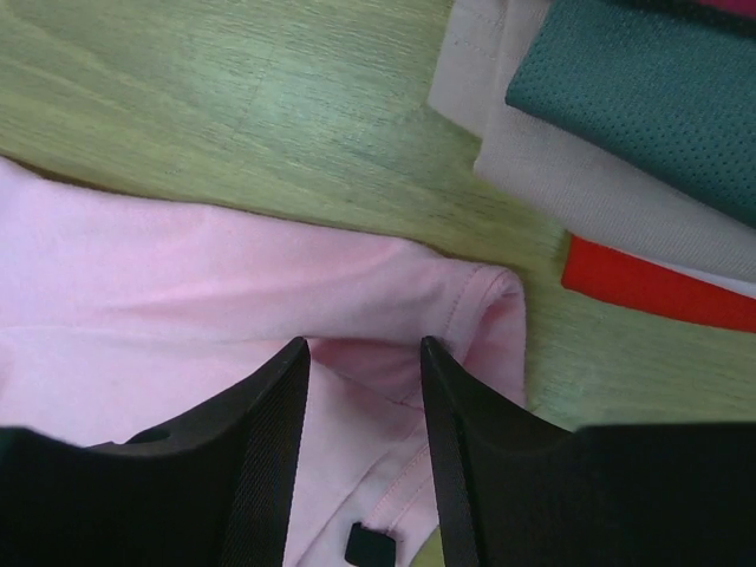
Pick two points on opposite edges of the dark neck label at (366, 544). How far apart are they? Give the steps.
Real span ~ 1.8 cm
Edges: (348, 543), (396, 547)
Apparent span = sqrt((396 - 348)**2 + (547 - 543)**2) = 48 px
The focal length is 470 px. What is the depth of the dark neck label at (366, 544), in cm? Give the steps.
Distance = focal length * real span / apparent span = 470 * 1.8 / 48 = 17.6 cm
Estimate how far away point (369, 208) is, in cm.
14.7
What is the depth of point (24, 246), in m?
0.181
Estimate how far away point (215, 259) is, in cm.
16.2
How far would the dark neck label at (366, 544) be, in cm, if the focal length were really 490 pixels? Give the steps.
Distance = focal length * real span / apparent span = 490 * 1.8 / 48 = 18.4 cm
